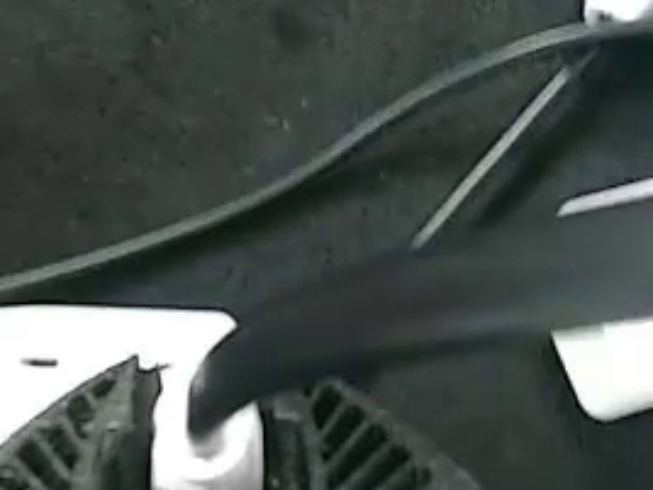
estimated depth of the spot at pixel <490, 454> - 18.1 cm
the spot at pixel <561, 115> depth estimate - 19.6 cm
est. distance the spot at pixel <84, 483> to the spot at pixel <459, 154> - 10.6 cm
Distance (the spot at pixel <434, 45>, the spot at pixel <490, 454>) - 7.3 cm
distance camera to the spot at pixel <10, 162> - 19.6 cm
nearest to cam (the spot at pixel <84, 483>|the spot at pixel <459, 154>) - the spot at pixel <84, 483>
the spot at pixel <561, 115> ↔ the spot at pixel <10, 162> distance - 9.8 cm
